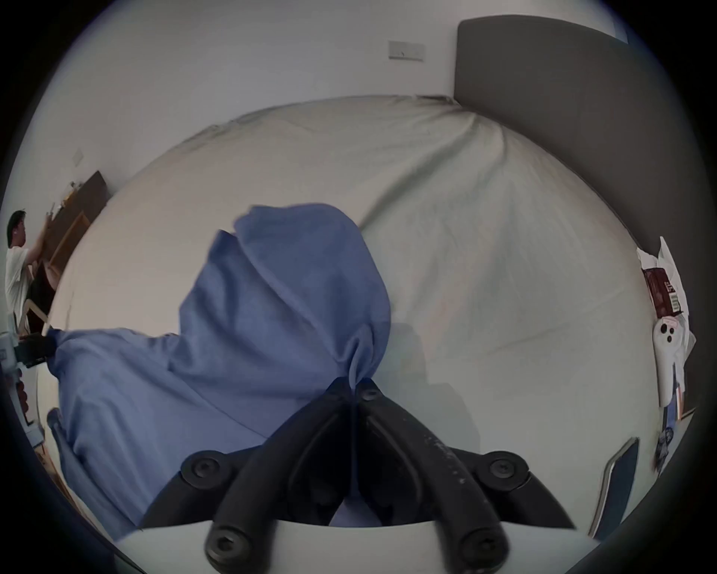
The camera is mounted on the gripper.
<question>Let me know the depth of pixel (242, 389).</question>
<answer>114 mm</answer>
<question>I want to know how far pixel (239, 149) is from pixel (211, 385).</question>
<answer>463 mm</answer>
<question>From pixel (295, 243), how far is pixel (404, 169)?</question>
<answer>174 mm</answer>
